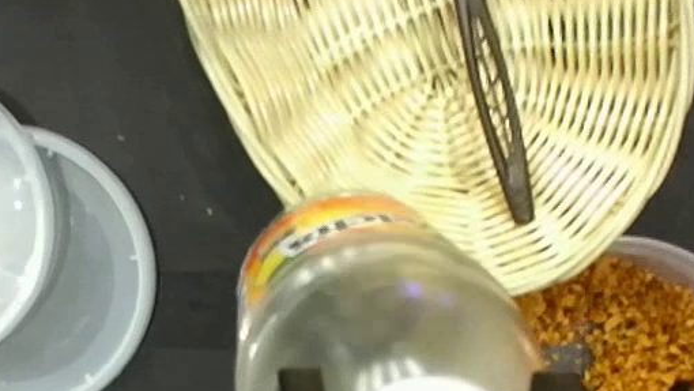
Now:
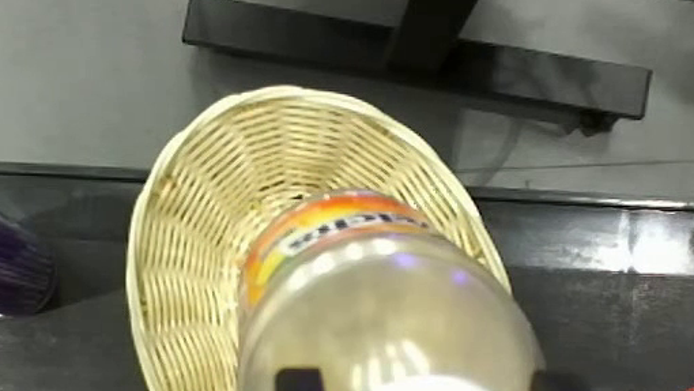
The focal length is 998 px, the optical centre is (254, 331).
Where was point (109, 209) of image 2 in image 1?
out of view
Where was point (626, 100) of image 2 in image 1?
out of view
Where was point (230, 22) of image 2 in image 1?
out of view
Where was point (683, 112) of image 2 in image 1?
out of view
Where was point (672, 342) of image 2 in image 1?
out of view
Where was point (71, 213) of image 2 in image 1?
out of view
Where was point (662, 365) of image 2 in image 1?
out of view
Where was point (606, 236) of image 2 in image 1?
out of view
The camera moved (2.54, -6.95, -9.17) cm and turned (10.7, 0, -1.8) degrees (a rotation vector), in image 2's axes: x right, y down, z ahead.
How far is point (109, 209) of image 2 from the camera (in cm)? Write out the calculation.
In image 1: out of view, so can't triangulate
Estimated depth: about 50.1 cm
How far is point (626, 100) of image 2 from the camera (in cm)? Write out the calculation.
In image 1: out of view, so can't triangulate
Estimated depth: about 129.2 cm
